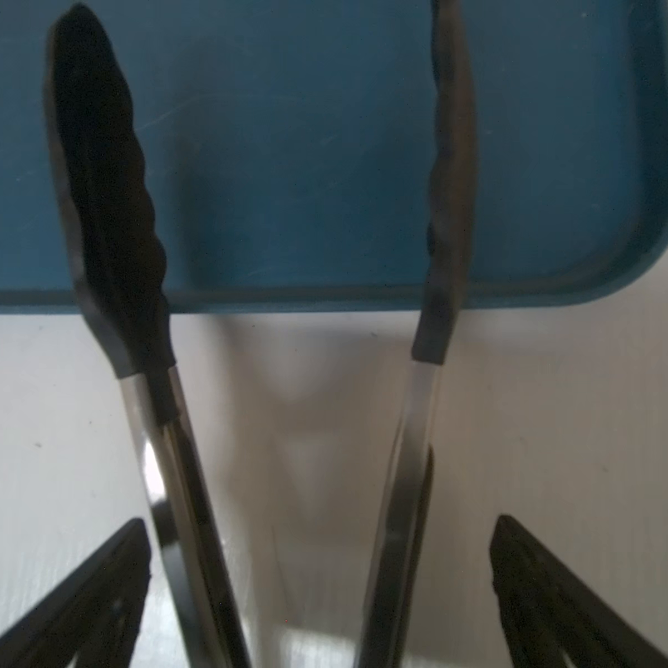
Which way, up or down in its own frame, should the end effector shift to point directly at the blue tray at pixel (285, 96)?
up
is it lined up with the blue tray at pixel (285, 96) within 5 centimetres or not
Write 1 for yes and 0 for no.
0
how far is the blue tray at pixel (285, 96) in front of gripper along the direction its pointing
approx. 9.0 centimetres
